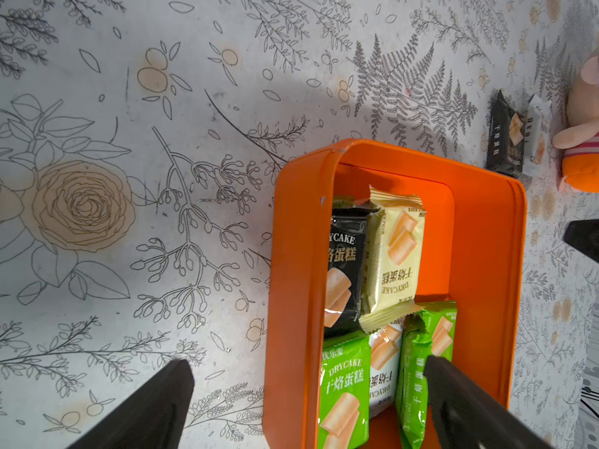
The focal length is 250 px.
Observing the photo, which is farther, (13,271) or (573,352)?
(573,352)

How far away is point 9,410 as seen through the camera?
110 mm

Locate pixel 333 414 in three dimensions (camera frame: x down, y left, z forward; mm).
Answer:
(107, -20, 150)

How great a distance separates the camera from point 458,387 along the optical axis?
0.244 ft

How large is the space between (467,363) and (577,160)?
316 millimetres

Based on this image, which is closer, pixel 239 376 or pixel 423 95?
pixel 239 376

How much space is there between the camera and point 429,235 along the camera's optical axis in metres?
0.230

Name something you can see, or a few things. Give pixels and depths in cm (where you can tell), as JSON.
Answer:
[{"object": "bench", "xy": [95, 272], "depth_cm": 12.1}, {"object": "green packet", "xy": [433, 341]}, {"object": "orange storage box", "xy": [289, 272], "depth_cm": 13.5}]

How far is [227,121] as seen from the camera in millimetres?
145

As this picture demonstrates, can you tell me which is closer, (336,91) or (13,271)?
(13,271)

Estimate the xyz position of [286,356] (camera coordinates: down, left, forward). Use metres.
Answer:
(0.066, 0.007, 0.136)

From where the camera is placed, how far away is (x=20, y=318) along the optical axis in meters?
0.110

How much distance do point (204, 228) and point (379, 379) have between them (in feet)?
0.530

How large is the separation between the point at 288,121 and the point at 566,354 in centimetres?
60.0

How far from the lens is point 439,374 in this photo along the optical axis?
0.084 meters

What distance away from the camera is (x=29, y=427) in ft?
0.372

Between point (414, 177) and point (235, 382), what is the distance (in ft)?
0.649

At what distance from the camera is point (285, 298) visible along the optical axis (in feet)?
0.461
